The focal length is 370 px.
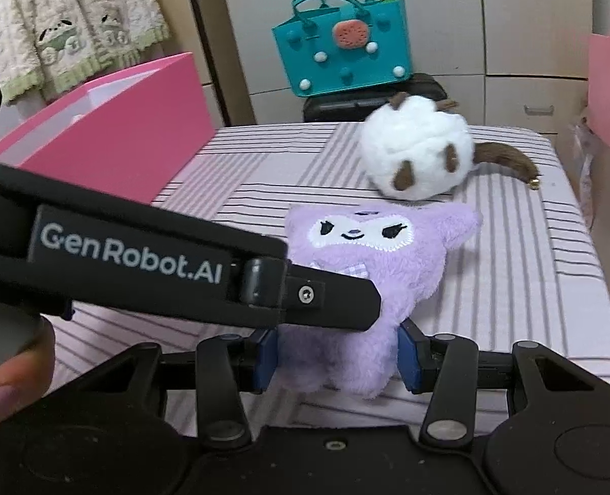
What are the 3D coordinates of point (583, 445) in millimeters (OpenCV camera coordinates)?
(44, 32, 42)

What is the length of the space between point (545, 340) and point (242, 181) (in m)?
0.27

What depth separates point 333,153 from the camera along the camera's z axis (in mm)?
345

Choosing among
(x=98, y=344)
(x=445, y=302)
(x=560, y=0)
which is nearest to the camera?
(x=445, y=302)

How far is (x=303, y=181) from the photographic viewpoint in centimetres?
31.4

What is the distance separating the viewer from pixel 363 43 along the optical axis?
744 millimetres

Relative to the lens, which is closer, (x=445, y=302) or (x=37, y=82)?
(x=445, y=302)

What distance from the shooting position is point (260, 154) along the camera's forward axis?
1.225 feet

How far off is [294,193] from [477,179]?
146 millimetres

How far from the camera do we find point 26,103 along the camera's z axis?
2.438 ft

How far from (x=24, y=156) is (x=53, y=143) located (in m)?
0.21

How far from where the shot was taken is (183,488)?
0.147 feet

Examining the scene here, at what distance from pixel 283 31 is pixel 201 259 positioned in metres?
0.85

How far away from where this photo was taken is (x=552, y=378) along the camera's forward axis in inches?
2.83

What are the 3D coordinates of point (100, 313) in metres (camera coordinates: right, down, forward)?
(-0.143, 0.046, 0.234)

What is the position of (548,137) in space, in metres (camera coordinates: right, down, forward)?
(0.737, -0.334, 0.945)

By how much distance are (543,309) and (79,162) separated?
1.096ft

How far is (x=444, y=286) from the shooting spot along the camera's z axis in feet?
0.65

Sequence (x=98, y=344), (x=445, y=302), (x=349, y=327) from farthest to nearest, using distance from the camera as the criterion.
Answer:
(x=98, y=344) > (x=445, y=302) > (x=349, y=327)

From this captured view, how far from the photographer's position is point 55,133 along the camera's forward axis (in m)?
0.41

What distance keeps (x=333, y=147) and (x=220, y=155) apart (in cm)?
12.4

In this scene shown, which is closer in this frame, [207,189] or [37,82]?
[207,189]
